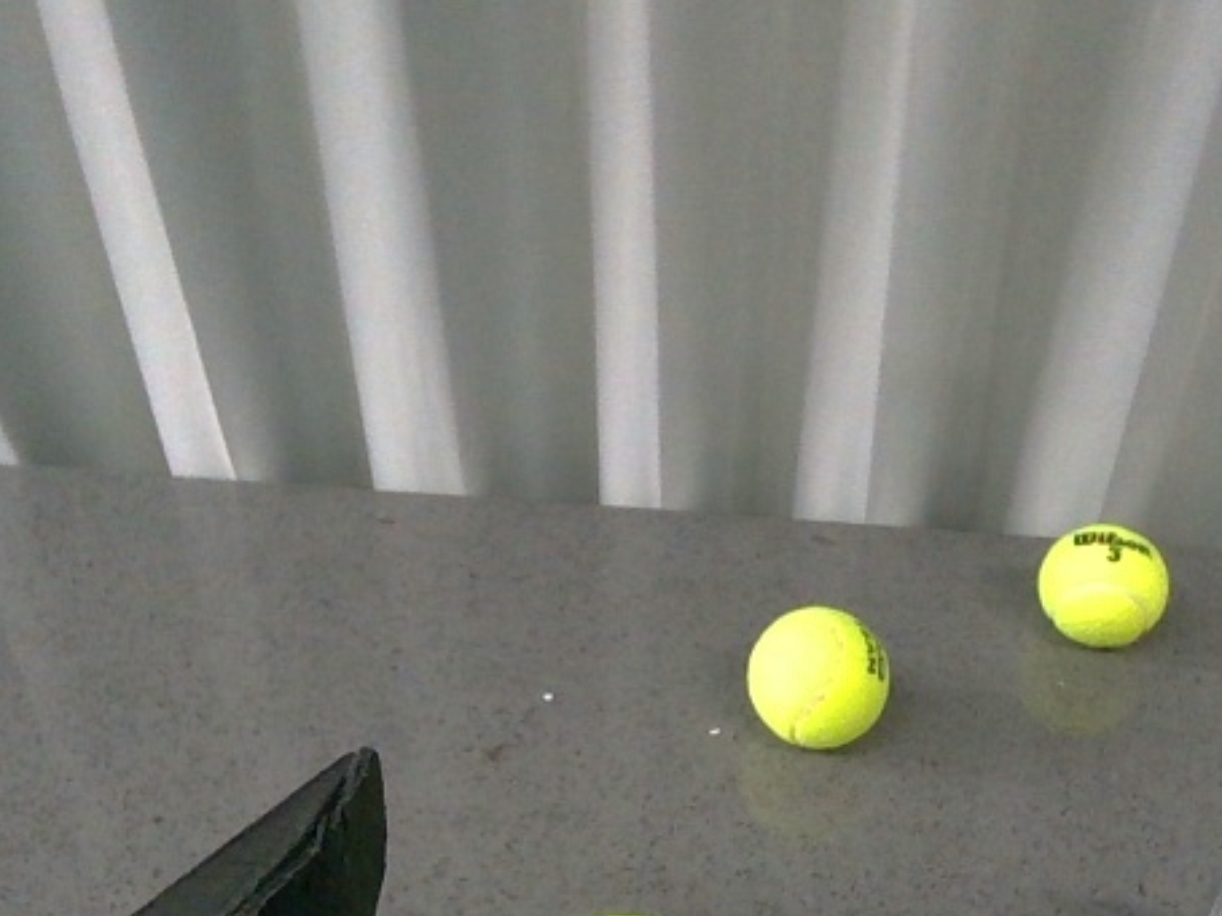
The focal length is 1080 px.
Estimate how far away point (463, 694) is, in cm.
54.5
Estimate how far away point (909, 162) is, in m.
0.591
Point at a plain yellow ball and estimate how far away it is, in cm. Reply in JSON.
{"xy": [1102, 570], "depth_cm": 58.1}
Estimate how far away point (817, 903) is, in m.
0.439
